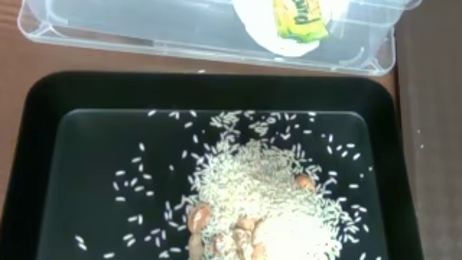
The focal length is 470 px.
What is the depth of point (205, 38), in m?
0.40
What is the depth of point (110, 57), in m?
0.40
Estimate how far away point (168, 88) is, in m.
0.37
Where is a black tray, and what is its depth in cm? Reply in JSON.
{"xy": [94, 113], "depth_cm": 36.8}
